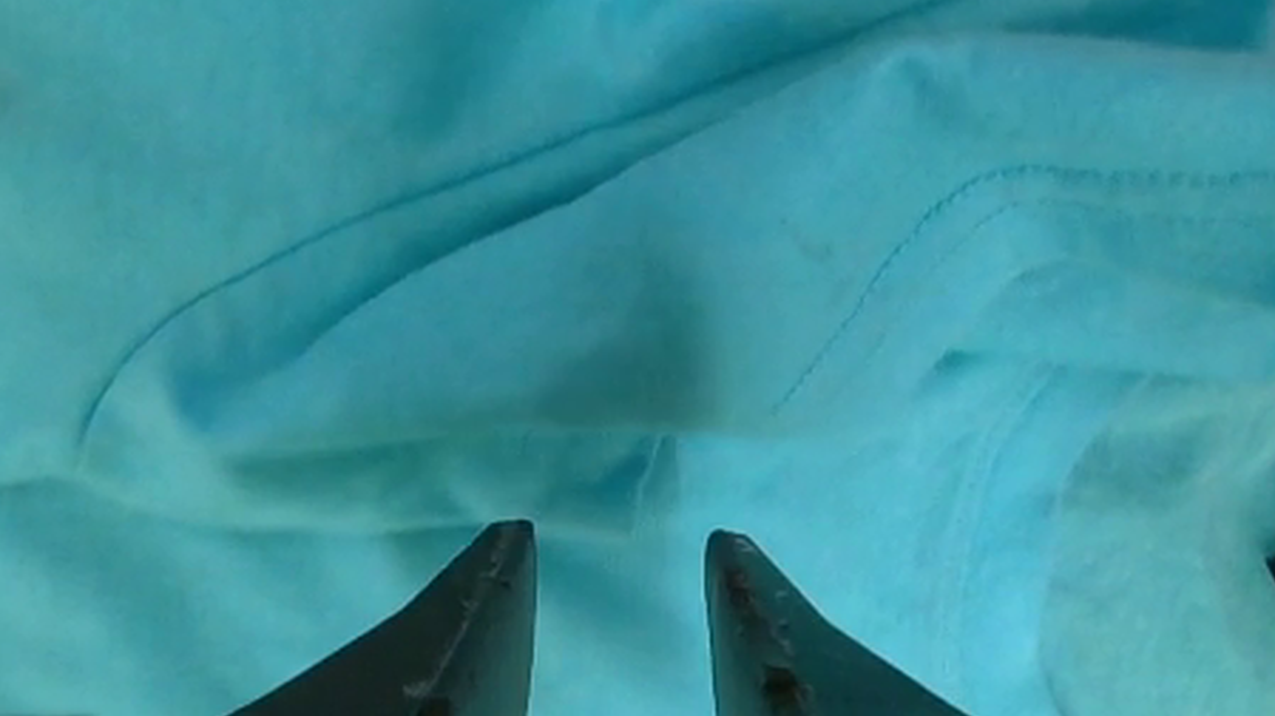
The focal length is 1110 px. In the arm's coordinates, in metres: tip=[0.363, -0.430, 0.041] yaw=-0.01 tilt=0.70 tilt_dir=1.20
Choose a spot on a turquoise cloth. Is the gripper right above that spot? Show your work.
Turquoise cloth: at (279, 169)
Spot straight below the gripper: (587, 523)
Error right in the picture ≈ -0.042 m
Error up in the picture ≈ 0.052 m
Picture right, in the arm's axes = (cos(yaw), sin(yaw)) = (cos(-0.01), sin(-0.01)) = (1.000, -0.010)
Picture up, in the arm's axes = (-sin(yaw), cos(yaw)) = (0.010, 1.000)
Move = error right × picture right + error up × picture up = -0.042 × (1.000, -0.010) + 0.052 × (0.010, 1.000) = (-0.041, 0.052) m
New position = tip + move = (0.363, -0.430) + (-0.041, 0.052) = (0.322, -0.378) m
Distance to move = √((-0.041)² + 0.052²) = 0.066 m
Lined up (within 0.02 m)? 0.066 ≥ 0.02, so no
